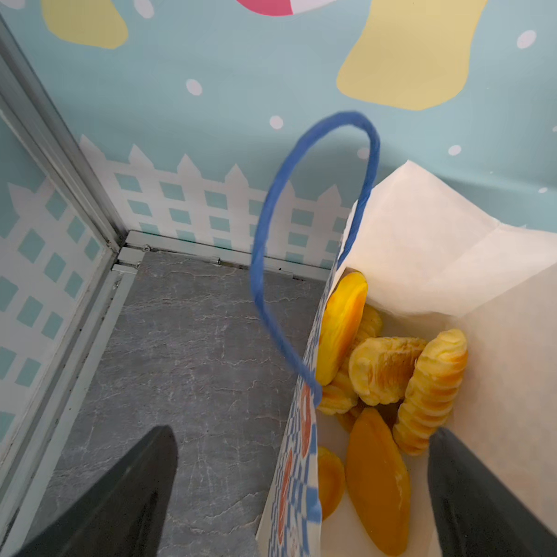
If the smooth yellow pastry at x=343, y=314 were pulled directly toward the ridged pale-yellow pastry at x=432, y=387, would it move to the left or right in the image?
1. left
2. right
2
If this picture were rotated 180 degrees, would the smooth yellow pastry at x=343, y=314 end up to the left or right of the ridged pale-yellow pastry at x=432, y=387?
1. left
2. right
2
